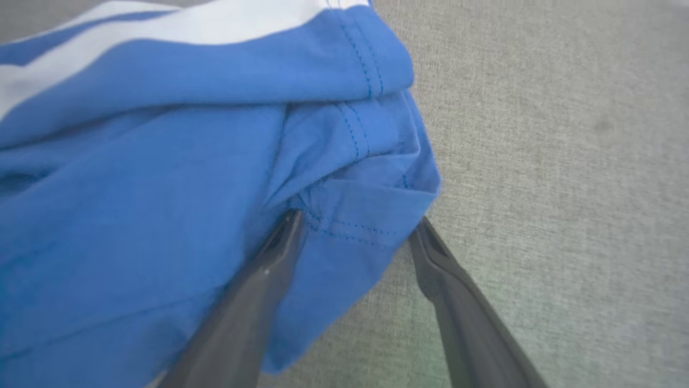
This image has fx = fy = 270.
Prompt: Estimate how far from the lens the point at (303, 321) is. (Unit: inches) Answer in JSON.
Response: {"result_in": 3.7}

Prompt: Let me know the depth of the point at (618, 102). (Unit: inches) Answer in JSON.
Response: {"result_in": 4.9}

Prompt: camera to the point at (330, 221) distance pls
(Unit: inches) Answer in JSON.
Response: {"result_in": 3.9}

